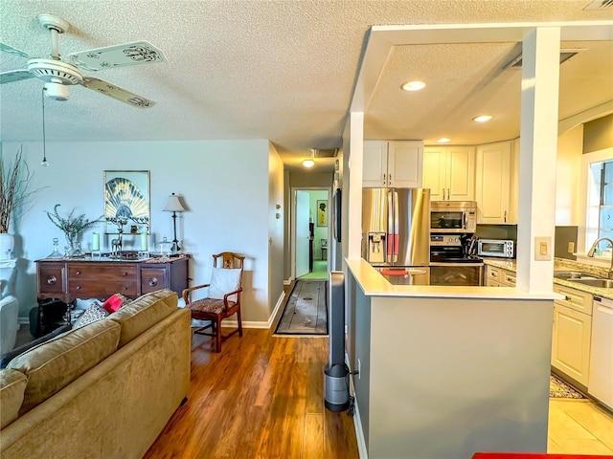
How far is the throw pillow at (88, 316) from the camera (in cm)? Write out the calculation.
Edge pixels: (71, 328), (109, 314)
True span ≈ 25.3 cm
Apparent span = sqrt((109 - 71)^2 + (328 - 314)^2) = 40 px
Focal length ≈ 290 px
Depth = focal length * true span / apparent span = 290 * 25.3 / 40 = 183.4 cm
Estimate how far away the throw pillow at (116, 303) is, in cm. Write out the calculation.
Edge pixels: (105, 311), (126, 296)
True span ≈ 18.3 cm
Apparent span = sqrt((126 - 105)^2 + (311 - 296)^2) = 26 px
Depth = focal length * true span / apparent span = 290 * 18.3 / 26 = 204.1 cm
